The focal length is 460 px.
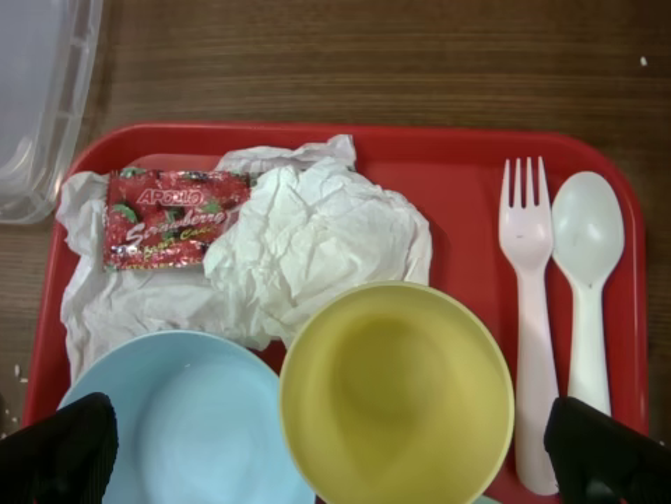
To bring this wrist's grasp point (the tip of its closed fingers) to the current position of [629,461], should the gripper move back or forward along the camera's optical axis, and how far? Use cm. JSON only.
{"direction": "back", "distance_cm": 2.5}

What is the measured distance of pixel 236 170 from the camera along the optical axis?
242mm

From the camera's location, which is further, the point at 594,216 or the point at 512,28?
the point at 512,28

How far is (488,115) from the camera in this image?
246 millimetres

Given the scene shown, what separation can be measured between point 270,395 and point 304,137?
133mm

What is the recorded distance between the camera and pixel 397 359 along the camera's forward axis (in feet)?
0.742

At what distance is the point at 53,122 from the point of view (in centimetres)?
26.5

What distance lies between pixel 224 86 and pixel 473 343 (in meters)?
0.201

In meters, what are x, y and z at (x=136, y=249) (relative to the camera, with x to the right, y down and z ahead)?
(-0.103, -0.001, 0.233)

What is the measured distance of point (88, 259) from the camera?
9.47 inches

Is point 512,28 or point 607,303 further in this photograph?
point 512,28

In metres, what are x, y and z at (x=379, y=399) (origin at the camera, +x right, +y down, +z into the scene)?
(0.022, 0.073, 0.224)

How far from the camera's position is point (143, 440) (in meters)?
0.232

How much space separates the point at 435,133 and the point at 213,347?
15.1 cm

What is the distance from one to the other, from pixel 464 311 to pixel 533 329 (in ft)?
0.287

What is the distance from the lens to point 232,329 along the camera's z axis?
219 millimetres

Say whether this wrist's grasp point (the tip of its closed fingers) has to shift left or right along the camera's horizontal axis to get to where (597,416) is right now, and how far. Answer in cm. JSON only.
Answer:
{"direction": "right", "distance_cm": 4.8}

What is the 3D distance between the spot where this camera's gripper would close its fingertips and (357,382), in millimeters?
136

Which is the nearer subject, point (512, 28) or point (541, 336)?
point (541, 336)

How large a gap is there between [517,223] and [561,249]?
0.024 m

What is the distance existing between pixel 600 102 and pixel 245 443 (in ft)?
0.843

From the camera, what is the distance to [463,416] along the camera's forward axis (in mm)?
181

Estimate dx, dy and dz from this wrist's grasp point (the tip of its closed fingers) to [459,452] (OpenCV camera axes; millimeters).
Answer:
(47, 39, 71)

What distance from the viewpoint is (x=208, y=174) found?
23.9 centimetres

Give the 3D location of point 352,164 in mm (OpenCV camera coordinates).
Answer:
(9, -45, 233)
